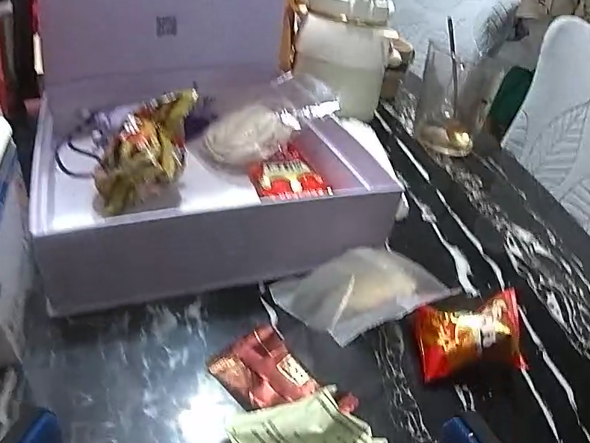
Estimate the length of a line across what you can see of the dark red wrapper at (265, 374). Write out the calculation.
Actual span ~ 3.6 cm
Opposite edges: (237, 399), (290, 353)
Span in the image = sqrt((290 - 237)**2 + (399 - 353)**2) = 70 px
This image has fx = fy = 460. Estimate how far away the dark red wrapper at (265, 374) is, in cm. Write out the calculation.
Depth = focal length * actual span / span in the image = 460 * 3.6 / 70 = 23.7 cm
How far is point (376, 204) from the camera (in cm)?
27.2
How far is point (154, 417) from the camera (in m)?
0.209
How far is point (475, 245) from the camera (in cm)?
33.5
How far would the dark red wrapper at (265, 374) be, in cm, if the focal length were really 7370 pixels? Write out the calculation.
Depth = focal length * actual span / span in the image = 7370 * 3.6 / 70 = 379.0 cm
